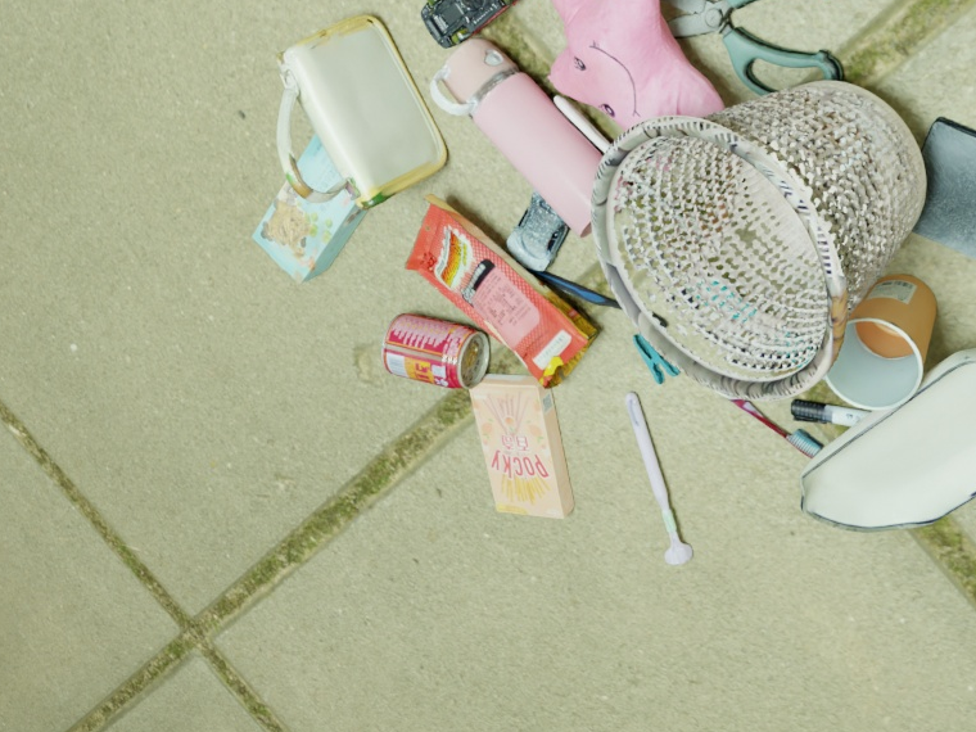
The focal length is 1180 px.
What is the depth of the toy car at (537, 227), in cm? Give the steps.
Edges: (552, 208), (520, 263)
True span across the line of sight: about 6.0 cm
Span in pixels = sqrt((552 - 520)^2 + (263 - 208)^2) = 64 px
Depth = focal length * true span / span in pixels = 1180 * 6.0 / 64 = 110.6 cm
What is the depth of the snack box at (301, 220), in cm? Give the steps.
Edges: (318, 137), (298, 282)
True span across the line of sight: about 15.0 cm
Span in pixels = sqrt((318 - 298)^2 + (282 - 137)^2) = 146 px
Depth = focal length * true span / span in pixels = 1180 * 15.0 / 146 = 121.2 cm
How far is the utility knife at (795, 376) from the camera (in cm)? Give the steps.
Edges: (678, 359), (864, 293)
True span across the line of sight: about 17.8 cm
Span in pixels = sqrt((864 - 678)^2 + (359 - 293)^2) = 197 px
Depth = focal length * true span / span in pixels = 1180 * 17.8 / 197 = 106.6 cm
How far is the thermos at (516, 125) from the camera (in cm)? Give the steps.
Edges: (436, 73), (592, 220)
True span across the line of sight: about 19.0 cm
Span in pixels = sqrt((592 - 436)^2 + (220 - 73)^2) = 214 px
Depth = focal length * true span / span in pixels = 1180 * 19.0 / 214 = 104.8 cm
